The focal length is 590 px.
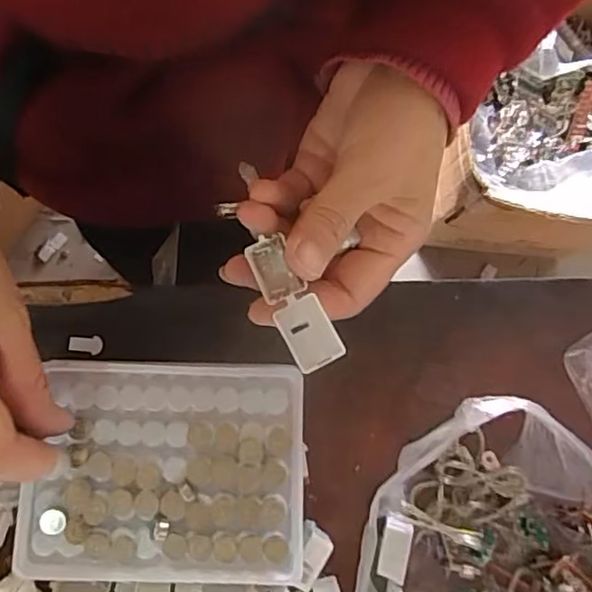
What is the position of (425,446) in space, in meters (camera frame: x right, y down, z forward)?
(0.056, 0.064, 0.289)

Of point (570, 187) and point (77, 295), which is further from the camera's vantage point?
point (570, 187)

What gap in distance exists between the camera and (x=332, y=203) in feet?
0.794

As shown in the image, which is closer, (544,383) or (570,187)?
(544,383)

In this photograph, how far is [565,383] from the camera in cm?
33.1

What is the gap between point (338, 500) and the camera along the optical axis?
32.3 cm

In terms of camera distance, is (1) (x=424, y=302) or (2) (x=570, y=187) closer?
(1) (x=424, y=302)

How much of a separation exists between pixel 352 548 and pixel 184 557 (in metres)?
0.082

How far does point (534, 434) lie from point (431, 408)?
4.8cm

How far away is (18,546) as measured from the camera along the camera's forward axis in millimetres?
278

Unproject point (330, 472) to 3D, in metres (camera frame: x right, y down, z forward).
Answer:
(0.015, 0.087, 0.329)

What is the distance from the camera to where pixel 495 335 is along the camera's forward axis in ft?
1.110

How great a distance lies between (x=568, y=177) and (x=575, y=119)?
0.113 meters

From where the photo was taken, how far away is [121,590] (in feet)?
0.978

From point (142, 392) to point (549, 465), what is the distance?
0.202 meters

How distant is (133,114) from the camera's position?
392 mm

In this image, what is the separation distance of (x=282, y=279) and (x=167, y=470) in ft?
0.359

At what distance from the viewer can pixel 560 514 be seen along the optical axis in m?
0.330

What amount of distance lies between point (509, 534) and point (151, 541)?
17.5cm

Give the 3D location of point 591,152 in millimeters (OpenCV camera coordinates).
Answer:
(426, -220, 892)

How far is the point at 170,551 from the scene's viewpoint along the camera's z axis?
28.1 cm
